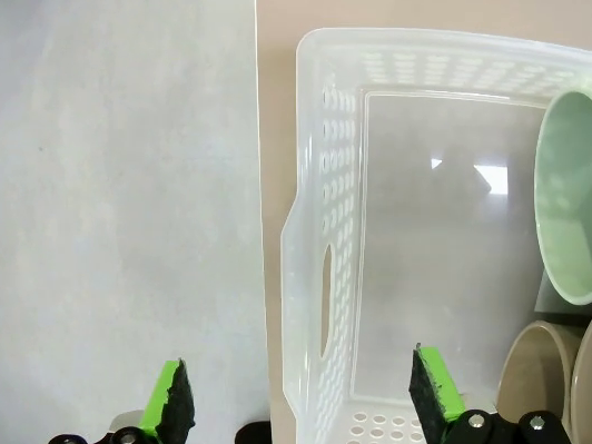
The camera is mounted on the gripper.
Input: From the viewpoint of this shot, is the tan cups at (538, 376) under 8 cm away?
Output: no
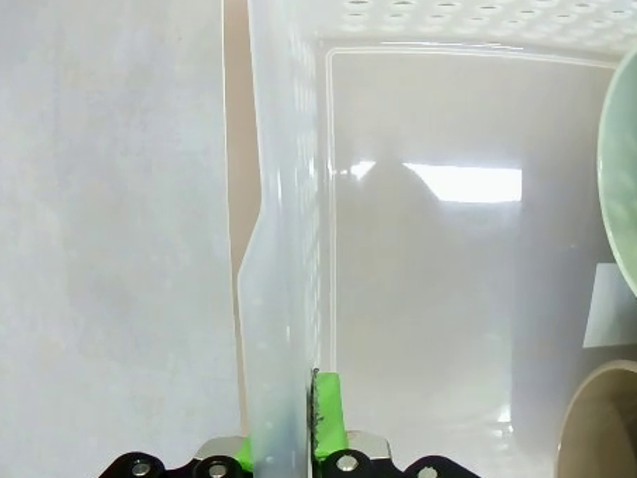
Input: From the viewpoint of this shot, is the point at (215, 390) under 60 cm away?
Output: no
